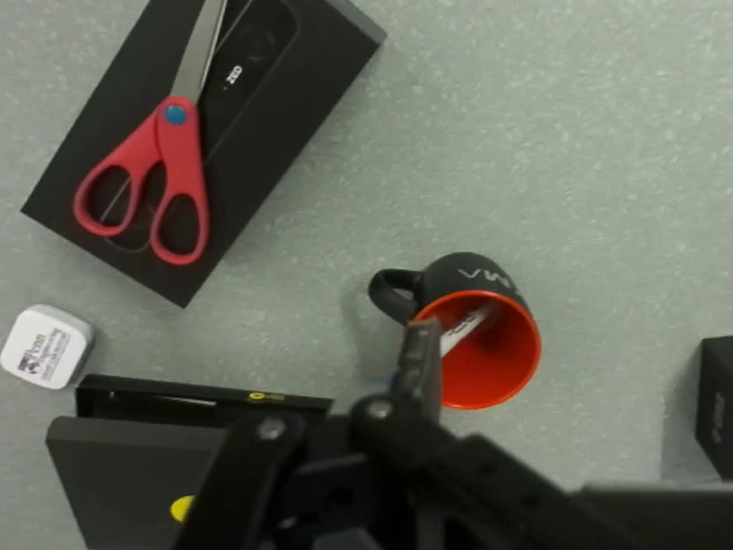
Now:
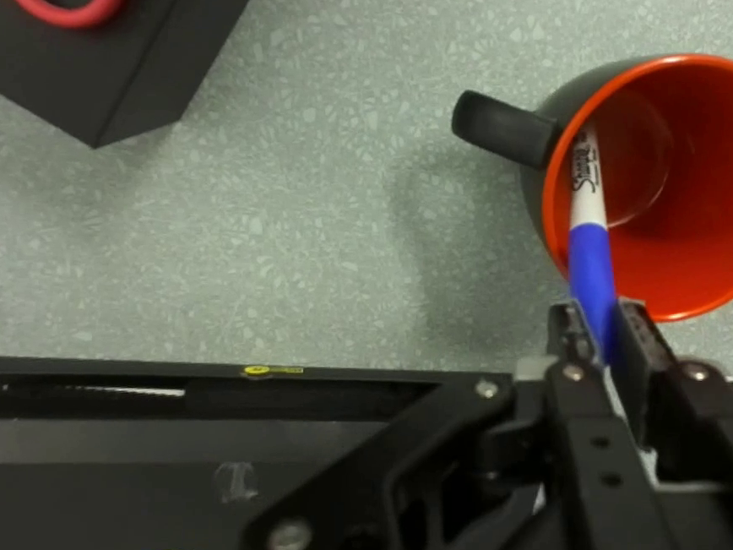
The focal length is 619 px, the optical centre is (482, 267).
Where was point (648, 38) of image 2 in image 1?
[496, 230]
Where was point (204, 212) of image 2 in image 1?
[232, 307]
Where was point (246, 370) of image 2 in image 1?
[250, 395]
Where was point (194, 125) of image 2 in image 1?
[229, 262]
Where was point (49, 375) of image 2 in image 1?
[139, 391]
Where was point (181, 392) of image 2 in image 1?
[214, 403]
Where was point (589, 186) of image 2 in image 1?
hidden
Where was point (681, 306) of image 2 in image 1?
[474, 400]
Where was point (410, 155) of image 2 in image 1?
[353, 283]
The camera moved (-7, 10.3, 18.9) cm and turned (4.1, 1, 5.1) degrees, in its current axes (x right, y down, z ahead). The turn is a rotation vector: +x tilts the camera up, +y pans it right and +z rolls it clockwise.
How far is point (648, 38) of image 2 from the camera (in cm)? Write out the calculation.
In image 1: (496, 230)
Lens distortion: small
Corrected for the turn = (496, 230) rotated by (-4.1, -1, -5.1) degrees = (484, 274)
Parallax in y = 274 - 38 = 236 px
Pixels from centre = 274 - 267 = 7 px
Depth = (focal length × move down - pixels from centre × move ahead) / parallax = (619 × 10.3 - 7 × 18.9) / 236 = (6375.7 - 132.3) / 236 = 6243.4 / 236 = 26.5 cm
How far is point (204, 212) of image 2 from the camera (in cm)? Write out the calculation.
In image 1: (232, 307)
Lens distortion: small
Corrected for the turn = (232, 307) rotated by (-4.1, -1, -5.1) degrees = (224, 375)
Parallax in y = 375 - 212 = 163 px
Pixels from centre = 375 - 267 = 108 px
Depth = (focal length × move down - pixels from centre × move ahead) / parallax = (619 × 10.3 - 108 × 18.9) / 163 = (6375.7 - 2041.2) / 163 = 4334.5 / 163 = 26.6 cm
